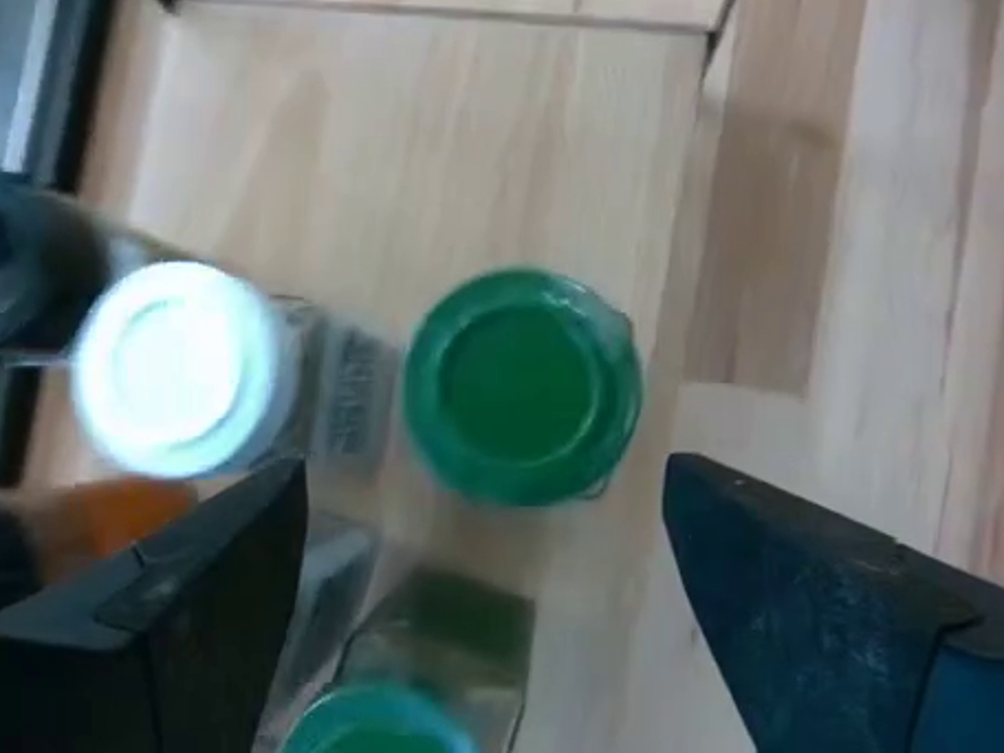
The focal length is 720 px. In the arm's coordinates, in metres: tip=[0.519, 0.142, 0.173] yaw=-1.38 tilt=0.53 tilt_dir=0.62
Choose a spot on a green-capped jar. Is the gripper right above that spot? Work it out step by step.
Green-capped jar: at (525, 390)
Going straight down, the gripper lands at: (496, 482)
Gap right in the image ~ 0.005 m
Gap up in the image ~ 0.017 m
Image right, in the arm's axes = (cos(yaw), sin(yaw)) = (cos(-1.38), sin(-1.38)) = (0.190, -0.982)
Image up, in the arm's axes = (-sin(yaw), cos(yaw)) = (0.982, 0.190)
Move = gap right * image right + gap up * image up = 0.005 * (0.190, -0.982) + 0.017 * (0.982, 0.190) = (0.018, -0.002) m
New position = tip + move = (0.519, 0.142) + (0.018, -0.002) = (0.537, 0.140) m
Distance to move = sqrt(0.018**2 + (-0.002)**2) = 0.018 m
Lined up (within 0.02 m)? 0.018 < 0.02, so yes
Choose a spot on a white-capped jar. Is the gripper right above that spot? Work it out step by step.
White-capped jar: at (175, 368)
Going straight down, the gripper lands at: (496, 482)
Gap right in the image ~ -0.064 m
Gap up in the image ~ 0.023 m
Image right, in the arm's axes = (cos(yaw), sin(yaw)) = (cos(-1.38), sin(-1.38)) = (0.190, -0.982)
Image up, in the arm's axes = (-sin(yaw), cos(yaw)) = (0.982, 0.190)
Move = gap right * image right + gap up * image up = -0.064 * (0.190, -0.982) + 0.023 * (0.982, 0.190) = (0.010, 0.067) m
New position = tip + move = (0.519, 0.142) + (0.010, 0.067) = (0.529, 0.209) m
Distance to move = sqrt(0.010**2 + 0.067**2) = 0.068 m
Lined up (within 0.02 m)? 0.068 >= 0.02, so no
